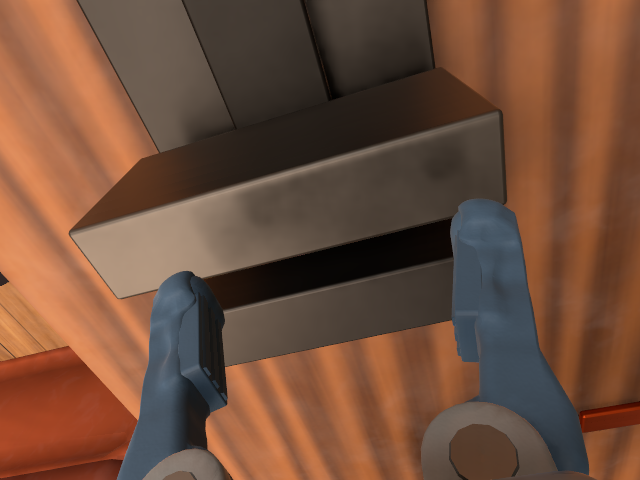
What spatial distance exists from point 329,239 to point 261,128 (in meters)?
0.070

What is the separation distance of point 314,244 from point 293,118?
0.067 metres

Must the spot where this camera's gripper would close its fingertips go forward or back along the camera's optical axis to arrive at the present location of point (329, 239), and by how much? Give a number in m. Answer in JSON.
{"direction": "forward", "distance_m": 0.025}

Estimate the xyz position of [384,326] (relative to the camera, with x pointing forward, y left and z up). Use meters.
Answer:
(0.204, -0.033, -0.044)

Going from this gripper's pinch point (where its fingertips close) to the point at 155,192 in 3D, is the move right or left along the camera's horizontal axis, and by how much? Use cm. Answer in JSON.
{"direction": "left", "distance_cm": 6.6}

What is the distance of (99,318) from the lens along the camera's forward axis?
32.7cm

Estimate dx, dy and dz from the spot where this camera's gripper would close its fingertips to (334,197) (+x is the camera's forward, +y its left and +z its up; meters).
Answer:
(0.015, -0.002, 0.022)

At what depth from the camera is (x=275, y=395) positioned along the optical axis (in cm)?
38.2

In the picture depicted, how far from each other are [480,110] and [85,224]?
0.142 metres

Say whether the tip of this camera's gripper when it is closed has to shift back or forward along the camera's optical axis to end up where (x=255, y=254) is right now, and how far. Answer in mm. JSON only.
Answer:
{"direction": "forward", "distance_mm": 29}

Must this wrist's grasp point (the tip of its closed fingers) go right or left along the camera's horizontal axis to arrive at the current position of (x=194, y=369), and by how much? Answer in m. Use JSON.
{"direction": "left", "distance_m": 0.031}

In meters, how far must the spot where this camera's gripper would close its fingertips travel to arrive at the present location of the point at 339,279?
0.070

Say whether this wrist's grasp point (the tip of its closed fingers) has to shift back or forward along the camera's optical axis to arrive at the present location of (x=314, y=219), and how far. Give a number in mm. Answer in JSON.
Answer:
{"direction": "forward", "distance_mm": 20}

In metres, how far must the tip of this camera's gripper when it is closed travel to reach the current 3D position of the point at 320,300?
0.075

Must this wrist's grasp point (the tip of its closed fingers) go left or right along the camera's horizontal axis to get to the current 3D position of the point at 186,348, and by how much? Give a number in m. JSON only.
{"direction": "left", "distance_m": 0.035}

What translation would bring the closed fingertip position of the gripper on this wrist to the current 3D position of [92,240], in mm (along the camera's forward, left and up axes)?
(25, 86, 7)

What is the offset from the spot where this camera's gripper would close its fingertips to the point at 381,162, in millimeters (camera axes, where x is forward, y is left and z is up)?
(8, -18, 33)

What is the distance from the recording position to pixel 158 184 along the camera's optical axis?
16.1 centimetres

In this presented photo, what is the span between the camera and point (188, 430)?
82 millimetres

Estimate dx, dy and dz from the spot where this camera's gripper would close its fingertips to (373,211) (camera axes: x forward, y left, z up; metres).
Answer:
(0.018, -0.016, 0.018)
